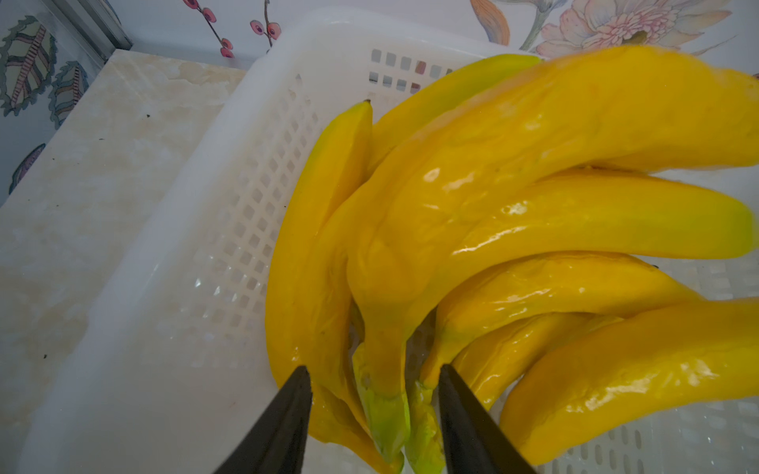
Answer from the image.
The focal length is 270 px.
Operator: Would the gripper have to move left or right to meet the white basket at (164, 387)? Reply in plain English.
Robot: In the photo, the white basket at (164, 387) is found to the left of the gripper.
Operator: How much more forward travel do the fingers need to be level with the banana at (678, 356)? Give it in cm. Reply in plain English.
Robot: Ignoring sideways offset, the banana at (678, 356) is ahead of the fingertips along the approach axis by 1.2 centimetres.
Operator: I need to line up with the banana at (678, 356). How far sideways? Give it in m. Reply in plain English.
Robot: The left-right offset of the banana at (678, 356) with respect to the end effector is 0.123 metres to the right.
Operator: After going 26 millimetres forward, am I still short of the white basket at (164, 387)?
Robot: no
